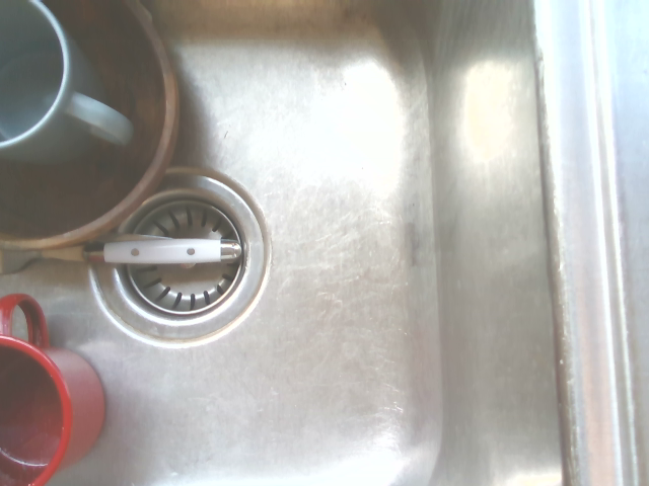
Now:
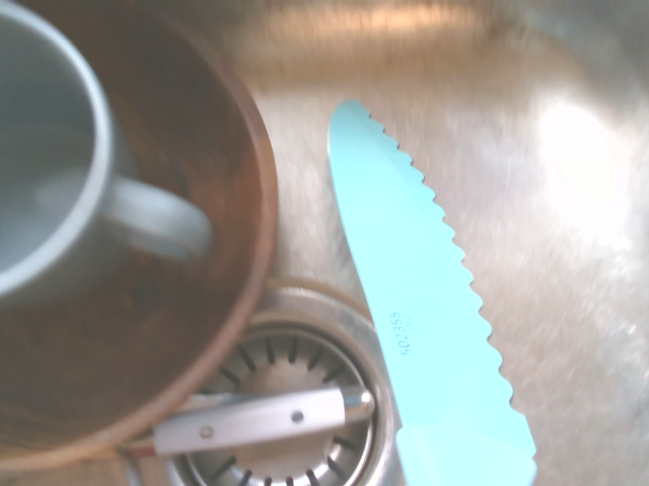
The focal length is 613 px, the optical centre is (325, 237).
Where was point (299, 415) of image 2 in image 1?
[192, 251]
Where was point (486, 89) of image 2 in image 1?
[339, 53]
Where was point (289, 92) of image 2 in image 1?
[208, 44]
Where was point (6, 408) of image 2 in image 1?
[17, 221]
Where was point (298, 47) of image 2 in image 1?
[217, 13]
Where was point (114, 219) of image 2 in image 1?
[70, 114]
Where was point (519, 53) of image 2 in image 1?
[365, 29]
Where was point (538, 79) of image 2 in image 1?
[375, 48]
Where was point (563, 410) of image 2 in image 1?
[354, 261]
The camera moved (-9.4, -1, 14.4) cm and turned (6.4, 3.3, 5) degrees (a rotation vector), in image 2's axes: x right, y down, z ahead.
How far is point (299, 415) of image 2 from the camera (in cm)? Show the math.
Same point in image 1: (192, 251)
Lens distortion: small
With the camera's turn undone = (192, 251) rotated by (-6.4, -3.3, -5) degrees = (158, 334)
Parallax in x = 158 - 299 = -141 px
Pixels from centre = 158 - 325 = -167 px
Depth = (focal length × move right - pixels from centre × move ahead) / parallax = (613 × (-9.4) - (-167) × 14.4) / (-141) = (-5762.2 - (-2404.8)) / (-141) = -3357.4 / (-141) = 23.8 cm
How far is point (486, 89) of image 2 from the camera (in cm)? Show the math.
Same point in image 1: (339, 53)
Lens distortion: small
With the camera's turn undone = (339, 53) rotated by (-6.4, -3.3, -5) degrees = (291, 126)
Parallax in x = 291 - 486 = -195 px
Pixels from centre = 291 - 325 = -34 px
Depth = (focal length × move right - pixels from centre × move ahead) / parallax = (613 × (-9.4) - (-34) × 14.4) / (-195) = (-5762.2 - (-489.6)) / (-195) = -5272.6 / (-195) = 27.0 cm
